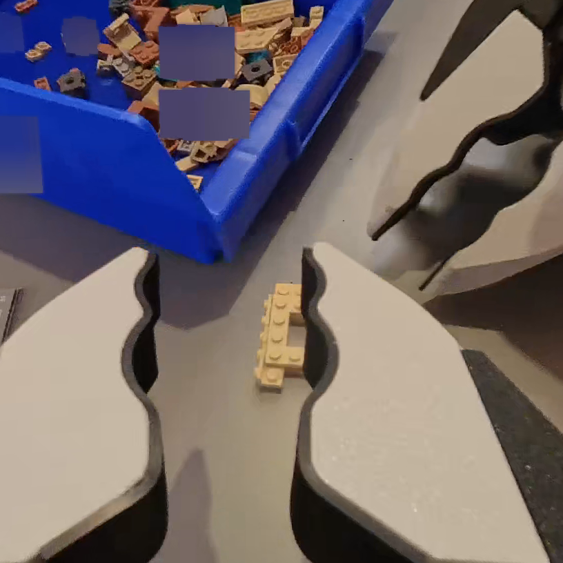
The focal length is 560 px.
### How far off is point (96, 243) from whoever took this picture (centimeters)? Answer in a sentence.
Along the camera's viewing axis, point (96, 243) is 27.8cm out.

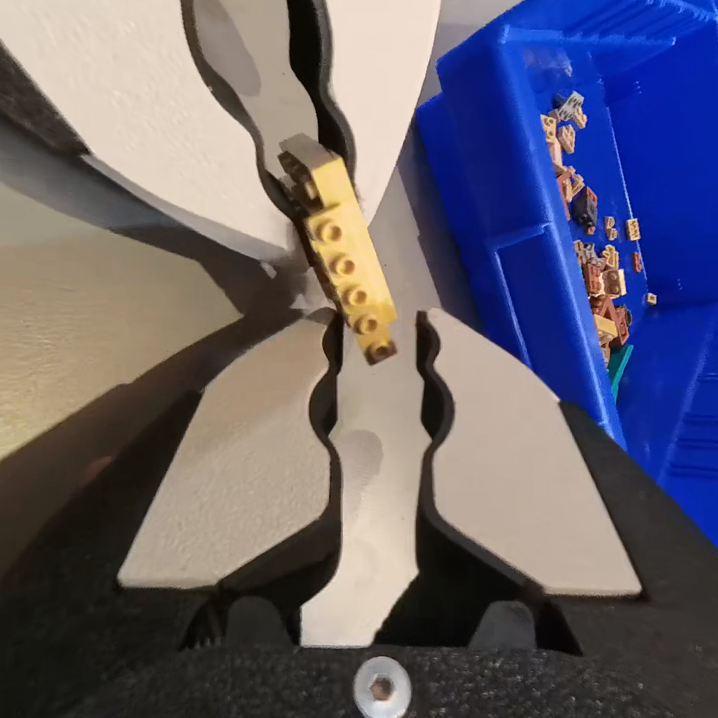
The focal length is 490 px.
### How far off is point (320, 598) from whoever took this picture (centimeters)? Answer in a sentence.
Along the camera's viewing axis, point (320, 598) is 14.6cm out.

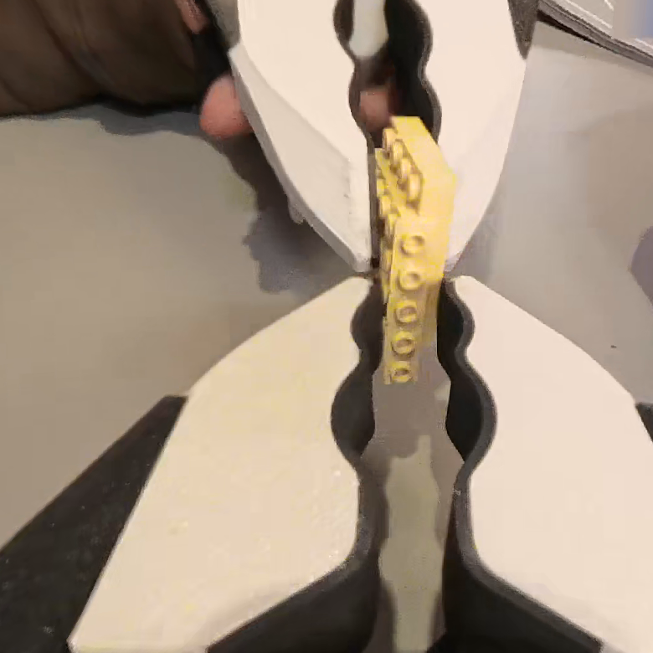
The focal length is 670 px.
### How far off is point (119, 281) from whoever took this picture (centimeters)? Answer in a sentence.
Along the camera's viewing axis, point (119, 281) is 26.3cm out.

